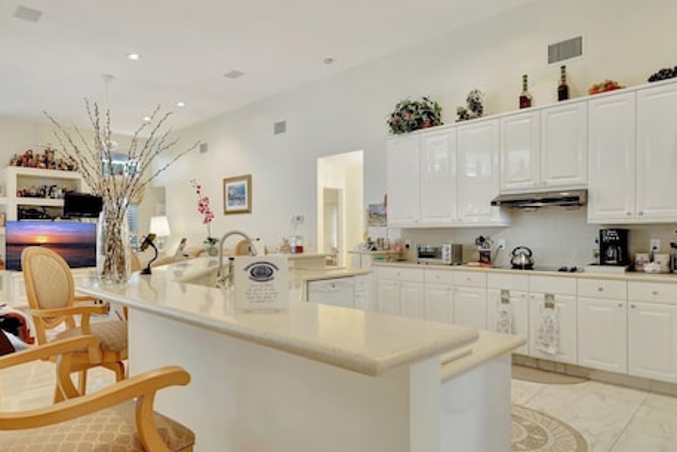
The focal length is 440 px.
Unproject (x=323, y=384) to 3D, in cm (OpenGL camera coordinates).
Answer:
(-4, -40, -108)

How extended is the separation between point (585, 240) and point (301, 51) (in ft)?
12.4

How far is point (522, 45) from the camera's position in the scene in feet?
15.6

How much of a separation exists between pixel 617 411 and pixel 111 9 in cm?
551

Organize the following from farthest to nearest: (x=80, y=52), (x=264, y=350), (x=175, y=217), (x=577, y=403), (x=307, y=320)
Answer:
1. (x=175, y=217)
2. (x=80, y=52)
3. (x=577, y=403)
4. (x=264, y=350)
5. (x=307, y=320)

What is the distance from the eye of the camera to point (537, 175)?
4.30 m

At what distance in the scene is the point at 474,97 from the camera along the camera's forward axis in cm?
487

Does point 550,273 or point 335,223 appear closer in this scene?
point 550,273

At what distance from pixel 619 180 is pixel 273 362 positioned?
3730 millimetres

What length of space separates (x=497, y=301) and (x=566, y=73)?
226 cm

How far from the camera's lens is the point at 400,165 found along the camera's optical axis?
5.23 m

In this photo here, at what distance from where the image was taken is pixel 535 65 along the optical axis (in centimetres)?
468

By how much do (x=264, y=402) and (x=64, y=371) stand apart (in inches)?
41.0

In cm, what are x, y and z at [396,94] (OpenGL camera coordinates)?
(69, 165, -572)

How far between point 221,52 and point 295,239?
9.23ft

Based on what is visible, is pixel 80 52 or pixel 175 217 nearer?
pixel 80 52

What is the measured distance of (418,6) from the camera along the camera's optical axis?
15.1ft

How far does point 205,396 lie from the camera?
1.48 meters

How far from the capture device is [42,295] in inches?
93.5

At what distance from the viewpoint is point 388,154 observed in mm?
5354

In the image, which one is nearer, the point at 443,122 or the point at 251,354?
the point at 251,354

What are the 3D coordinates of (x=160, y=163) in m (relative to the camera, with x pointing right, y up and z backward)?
(-4.08, 1.42, -9.65)

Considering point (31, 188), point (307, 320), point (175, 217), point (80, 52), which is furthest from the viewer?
point (175, 217)
